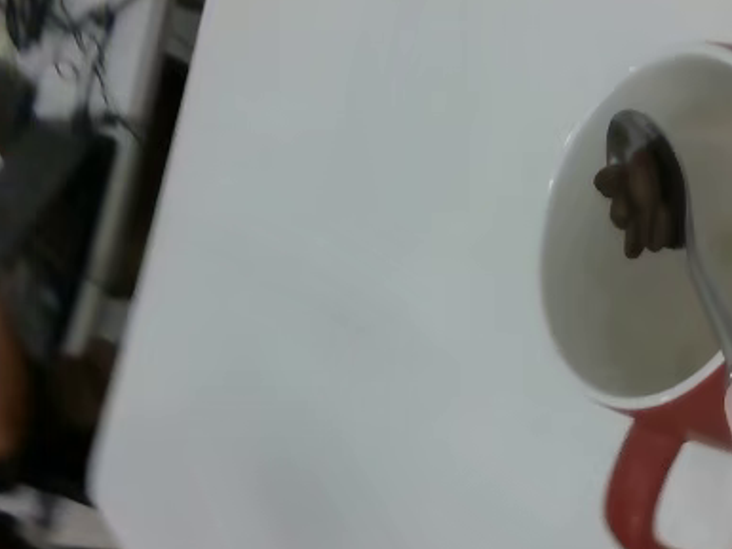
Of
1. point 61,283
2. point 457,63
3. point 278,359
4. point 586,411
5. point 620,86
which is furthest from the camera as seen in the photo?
point 61,283

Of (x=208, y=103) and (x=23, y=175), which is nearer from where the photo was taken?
(x=208, y=103)

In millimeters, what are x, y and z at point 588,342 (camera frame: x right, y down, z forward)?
(50, 15, 256)

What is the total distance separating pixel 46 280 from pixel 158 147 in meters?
0.211

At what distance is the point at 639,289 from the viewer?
10.34 inches

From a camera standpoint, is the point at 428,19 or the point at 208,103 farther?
the point at 208,103

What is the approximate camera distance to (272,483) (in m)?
0.581

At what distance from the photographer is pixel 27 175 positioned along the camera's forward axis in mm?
1354

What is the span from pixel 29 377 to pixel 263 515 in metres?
0.921

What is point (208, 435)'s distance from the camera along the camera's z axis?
2.189ft

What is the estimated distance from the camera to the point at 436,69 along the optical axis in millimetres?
511

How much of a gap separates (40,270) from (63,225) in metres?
0.102

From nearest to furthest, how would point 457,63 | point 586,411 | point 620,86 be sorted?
point 620,86
point 586,411
point 457,63

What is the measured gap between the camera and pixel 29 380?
1.434 m

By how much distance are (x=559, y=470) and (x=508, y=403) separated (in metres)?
0.041

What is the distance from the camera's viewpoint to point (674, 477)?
0.340 metres

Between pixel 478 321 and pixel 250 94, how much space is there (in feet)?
1.026

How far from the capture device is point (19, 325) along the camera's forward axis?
4.530ft

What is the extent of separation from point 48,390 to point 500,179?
1112 mm

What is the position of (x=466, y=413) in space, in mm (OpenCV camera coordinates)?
(39, 53, 442)

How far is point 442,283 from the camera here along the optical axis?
47.4 centimetres

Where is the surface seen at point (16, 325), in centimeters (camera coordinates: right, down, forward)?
(-41.3, 6.2, 139.8)

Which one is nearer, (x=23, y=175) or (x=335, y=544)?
(x=335, y=544)
